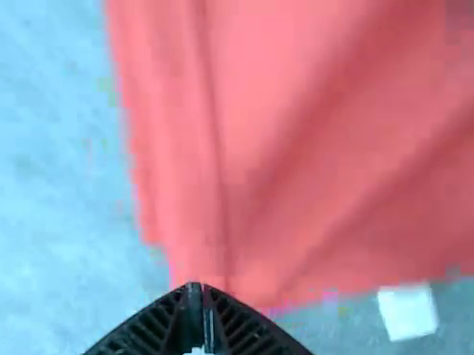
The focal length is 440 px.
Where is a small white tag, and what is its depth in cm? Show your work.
Location: (401, 325)
Edges: (382, 316), (435, 305)
Size in the image = sqrt((435 - 382)^2 + (316 - 305)^2) = 54 px
Physical size ≈ 2.0 cm
Distance = focal length * physical size / size in the image = 440 * 2.0 / 54 = 16.3 cm
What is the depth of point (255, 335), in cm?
10.3
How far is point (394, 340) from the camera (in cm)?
16.7
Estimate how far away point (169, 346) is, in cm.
10.6
